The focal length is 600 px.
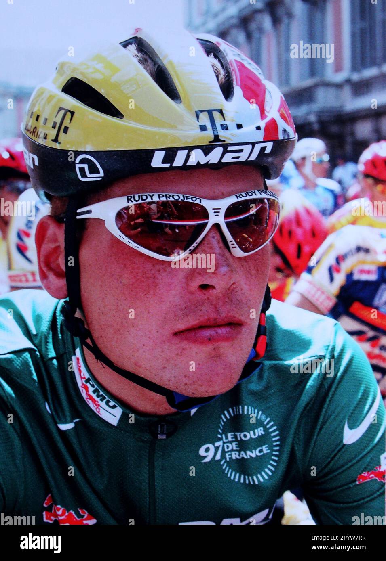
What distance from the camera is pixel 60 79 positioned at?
1694mm

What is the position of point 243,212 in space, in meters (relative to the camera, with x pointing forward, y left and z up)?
(1.58, -0.13, 0.18)

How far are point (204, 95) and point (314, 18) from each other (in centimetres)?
1469

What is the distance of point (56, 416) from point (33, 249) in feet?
6.40

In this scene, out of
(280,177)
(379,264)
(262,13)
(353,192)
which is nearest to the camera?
(379,264)

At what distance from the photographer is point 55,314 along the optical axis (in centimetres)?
191

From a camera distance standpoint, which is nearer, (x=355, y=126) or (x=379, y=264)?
(x=379, y=264)

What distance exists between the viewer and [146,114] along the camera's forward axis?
5.03 ft

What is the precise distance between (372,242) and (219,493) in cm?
197

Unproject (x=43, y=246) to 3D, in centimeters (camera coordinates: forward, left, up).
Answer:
(177, 44, 10)

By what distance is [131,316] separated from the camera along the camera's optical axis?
5.06ft

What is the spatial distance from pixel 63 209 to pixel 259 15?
12174mm

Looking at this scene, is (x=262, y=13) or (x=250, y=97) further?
(x=262, y=13)

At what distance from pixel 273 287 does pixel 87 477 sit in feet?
8.57

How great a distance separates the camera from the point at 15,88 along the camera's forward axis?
7.23 feet

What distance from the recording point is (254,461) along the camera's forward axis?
1.72 meters

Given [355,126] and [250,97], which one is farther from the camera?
[355,126]

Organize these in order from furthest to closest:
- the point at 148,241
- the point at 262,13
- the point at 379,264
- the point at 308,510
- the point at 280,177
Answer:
the point at 262,13 → the point at 280,177 → the point at 379,264 → the point at 308,510 → the point at 148,241

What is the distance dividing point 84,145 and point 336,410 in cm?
104

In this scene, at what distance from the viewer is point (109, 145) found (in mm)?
1527

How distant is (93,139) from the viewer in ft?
5.09

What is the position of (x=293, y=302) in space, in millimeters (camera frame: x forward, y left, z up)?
(3416, -570, -128)

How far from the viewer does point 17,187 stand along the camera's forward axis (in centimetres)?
427
